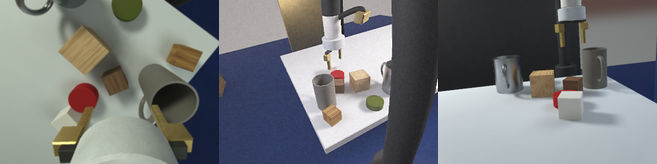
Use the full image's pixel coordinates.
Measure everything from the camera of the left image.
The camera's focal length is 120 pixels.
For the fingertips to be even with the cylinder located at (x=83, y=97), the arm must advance 10 cm.
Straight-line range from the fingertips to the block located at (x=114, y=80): 9 cm.
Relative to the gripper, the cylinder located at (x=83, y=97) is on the left.
